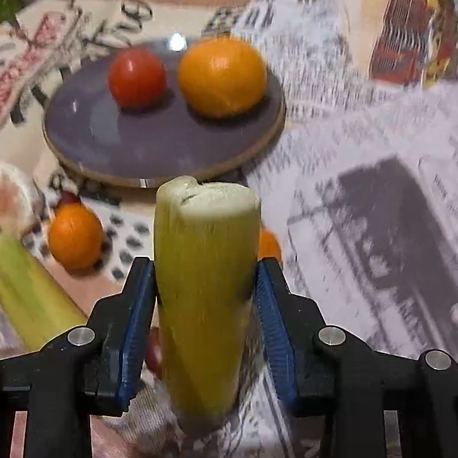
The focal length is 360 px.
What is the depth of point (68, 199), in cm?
23.1
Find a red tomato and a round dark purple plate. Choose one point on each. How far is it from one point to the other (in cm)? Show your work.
Red tomato: at (136, 73), depth ≈ 26.8 cm
Round dark purple plate: at (107, 144), depth ≈ 26.9 cm
Difference across the image ≈ 5.9 cm
Depth difference = 26.9 − 26.8 = 0.1 cm
Total distance = √(difference across the image² + depth difference²) = √(5.9² + 0.1²) = 5.9 cm
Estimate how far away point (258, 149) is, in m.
0.238
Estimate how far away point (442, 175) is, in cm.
21.7
